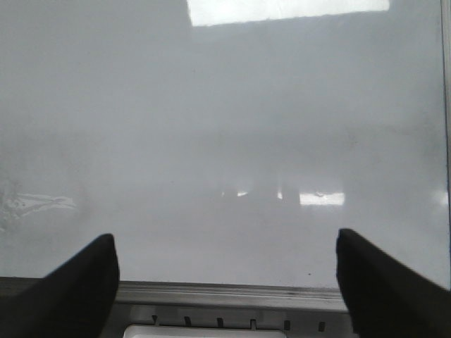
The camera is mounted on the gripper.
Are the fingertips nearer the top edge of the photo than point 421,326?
Yes.
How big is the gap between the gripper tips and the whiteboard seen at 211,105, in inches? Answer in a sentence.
The separation between the fingertips and the whiteboard seen at 211,105 measures 8.4 in.
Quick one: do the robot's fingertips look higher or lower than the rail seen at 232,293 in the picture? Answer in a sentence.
The robot's fingertips are higher in the picture.
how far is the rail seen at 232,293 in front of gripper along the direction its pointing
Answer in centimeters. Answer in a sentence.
The approach-axis offset between the TCP and the rail seen at 232,293 is 14.7 cm.
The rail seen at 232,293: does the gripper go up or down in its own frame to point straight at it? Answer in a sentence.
For pointing at the rail seen at 232,293, the required vertical shift in the gripper's own frame is down.
